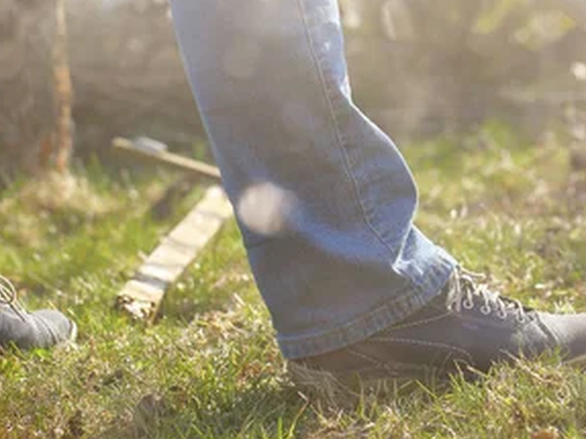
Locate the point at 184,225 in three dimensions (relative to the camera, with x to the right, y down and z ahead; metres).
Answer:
(-0.35, 0.02, 3.97)

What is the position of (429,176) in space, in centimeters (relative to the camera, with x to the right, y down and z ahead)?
(58, -18, 502)

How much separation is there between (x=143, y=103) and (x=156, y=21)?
430 millimetres

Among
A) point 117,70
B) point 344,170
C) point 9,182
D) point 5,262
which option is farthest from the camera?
point 117,70

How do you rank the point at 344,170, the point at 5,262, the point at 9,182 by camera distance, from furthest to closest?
1. the point at 9,182
2. the point at 5,262
3. the point at 344,170

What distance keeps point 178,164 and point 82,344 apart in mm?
1844

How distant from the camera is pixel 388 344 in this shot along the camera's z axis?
7.50 ft

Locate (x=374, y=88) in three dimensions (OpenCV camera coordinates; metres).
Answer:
(0.44, -0.71, 6.44)

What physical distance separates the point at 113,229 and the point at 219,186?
41 cm

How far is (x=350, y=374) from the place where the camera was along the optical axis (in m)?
2.31

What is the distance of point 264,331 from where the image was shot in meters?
2.84

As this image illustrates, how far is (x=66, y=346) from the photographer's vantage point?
2.79m

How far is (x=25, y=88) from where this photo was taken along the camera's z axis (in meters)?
4.85

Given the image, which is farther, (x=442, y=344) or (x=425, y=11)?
(x=425, y=11)

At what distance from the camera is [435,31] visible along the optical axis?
676cm

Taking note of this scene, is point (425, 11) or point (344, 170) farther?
point (425, 11)

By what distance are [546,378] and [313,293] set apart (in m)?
0.48

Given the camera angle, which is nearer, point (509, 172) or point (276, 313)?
point (276, 313)

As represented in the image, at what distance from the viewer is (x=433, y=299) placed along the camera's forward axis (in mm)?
2301

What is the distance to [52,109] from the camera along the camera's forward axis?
494 cm

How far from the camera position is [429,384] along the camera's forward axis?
92.6 inches

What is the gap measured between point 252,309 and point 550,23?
4.13m

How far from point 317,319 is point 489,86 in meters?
4.68
